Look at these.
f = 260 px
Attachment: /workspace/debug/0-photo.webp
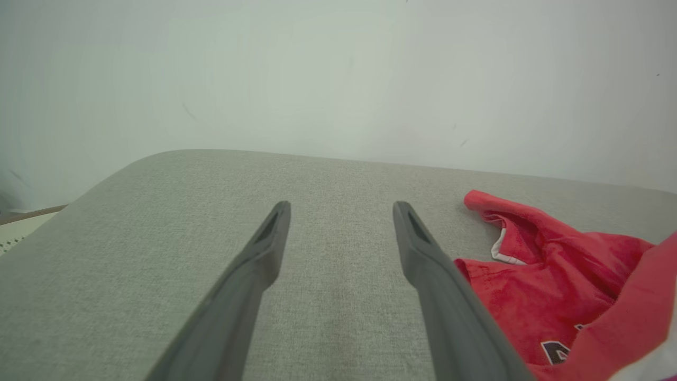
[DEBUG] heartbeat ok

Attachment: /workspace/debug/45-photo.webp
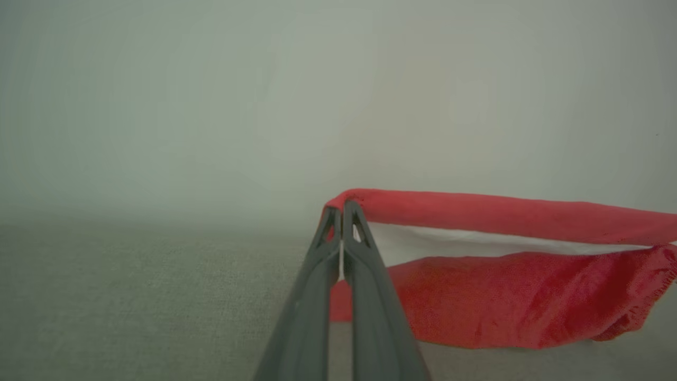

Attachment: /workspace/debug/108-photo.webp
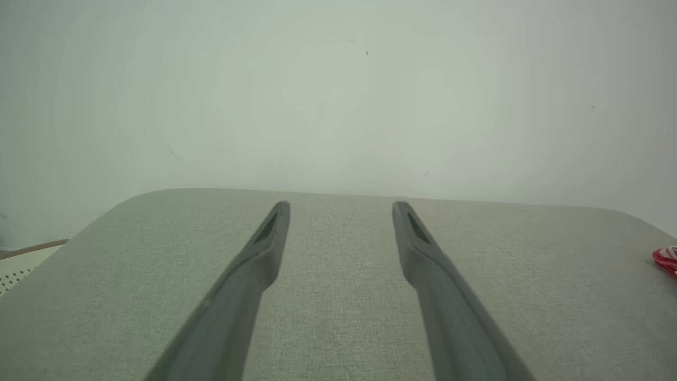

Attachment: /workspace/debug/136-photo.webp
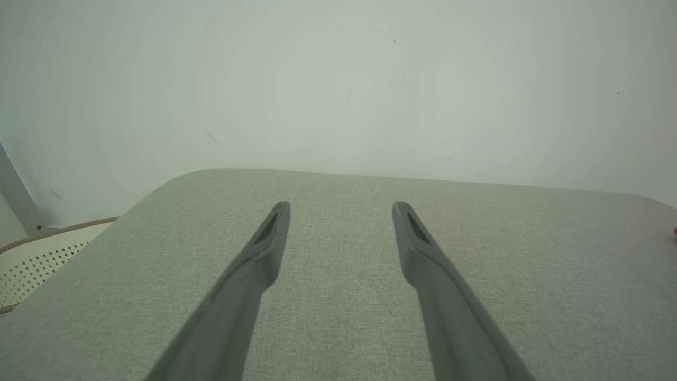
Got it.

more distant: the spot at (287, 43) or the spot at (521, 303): the spot at (287, 43)
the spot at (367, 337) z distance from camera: 8.3 in
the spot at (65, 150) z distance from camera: 23.4 in
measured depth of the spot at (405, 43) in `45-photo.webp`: 10.2 in
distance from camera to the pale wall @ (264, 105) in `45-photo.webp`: 10.4 in
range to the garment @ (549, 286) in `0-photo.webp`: 7.5 in
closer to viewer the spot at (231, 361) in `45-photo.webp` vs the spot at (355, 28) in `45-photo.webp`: the spot at (231, 361) in `45-photo.webp`
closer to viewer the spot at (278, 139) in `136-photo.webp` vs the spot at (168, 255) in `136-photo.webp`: the spot at (168, 255) in `136-photo.webp`
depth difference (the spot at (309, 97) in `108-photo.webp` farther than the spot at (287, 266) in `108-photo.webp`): 9.0 in
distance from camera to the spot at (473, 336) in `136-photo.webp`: 2.3 in
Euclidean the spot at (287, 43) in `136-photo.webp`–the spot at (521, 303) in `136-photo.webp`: 22.4 in
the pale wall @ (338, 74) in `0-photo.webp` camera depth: 18.6 in
